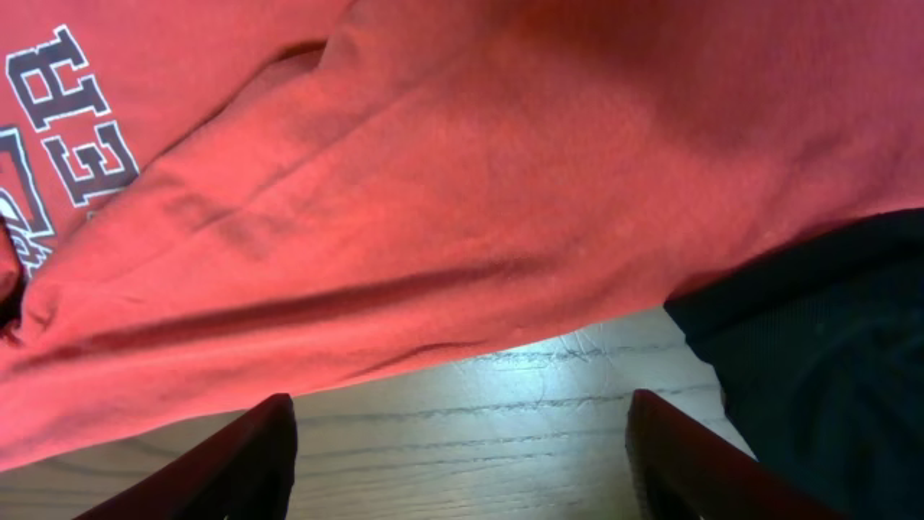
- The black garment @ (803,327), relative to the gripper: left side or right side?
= right
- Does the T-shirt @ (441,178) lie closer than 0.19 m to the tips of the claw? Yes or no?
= yes
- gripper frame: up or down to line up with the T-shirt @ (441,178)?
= up
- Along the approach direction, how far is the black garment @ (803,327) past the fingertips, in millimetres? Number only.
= 61
